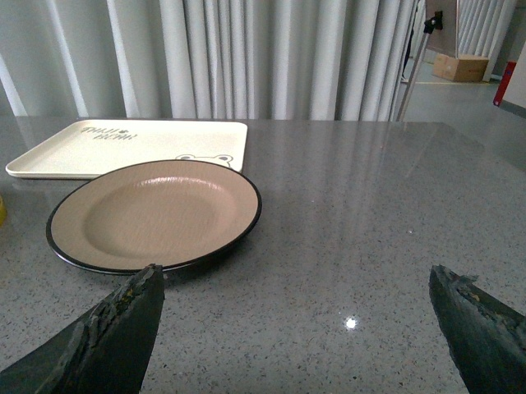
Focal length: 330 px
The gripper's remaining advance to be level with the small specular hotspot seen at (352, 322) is 4.7 inches.
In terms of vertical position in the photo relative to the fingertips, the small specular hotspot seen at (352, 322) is further down.
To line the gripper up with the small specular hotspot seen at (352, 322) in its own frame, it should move 2.7 inches right and 6.6 inches down.
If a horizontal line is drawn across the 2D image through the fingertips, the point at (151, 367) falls below it.
